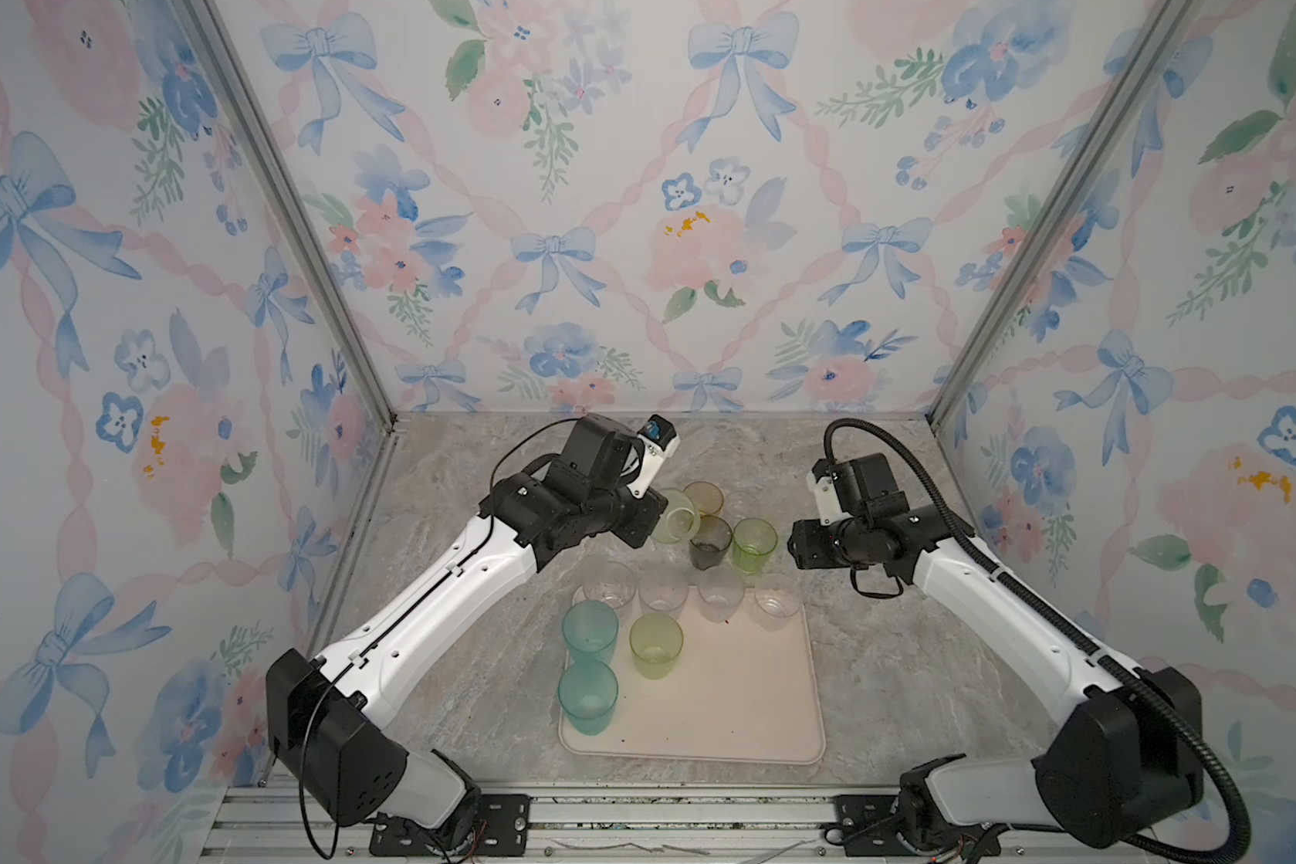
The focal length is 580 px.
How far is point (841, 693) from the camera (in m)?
0.875
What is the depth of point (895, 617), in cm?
95.2
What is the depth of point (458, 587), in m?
0.474
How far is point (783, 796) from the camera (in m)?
0.793
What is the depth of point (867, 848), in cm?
74.1
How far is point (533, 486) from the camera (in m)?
0.543
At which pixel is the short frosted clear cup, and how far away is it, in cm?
(720, 590), 94.9 cm
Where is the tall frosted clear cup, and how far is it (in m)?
(664, 587), 0.936 m
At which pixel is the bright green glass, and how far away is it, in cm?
(749, 544), 102.9 cm
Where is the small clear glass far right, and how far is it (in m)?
(776, 598), 0.947 m
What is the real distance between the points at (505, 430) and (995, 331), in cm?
97.6
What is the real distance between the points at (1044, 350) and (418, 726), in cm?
116.8
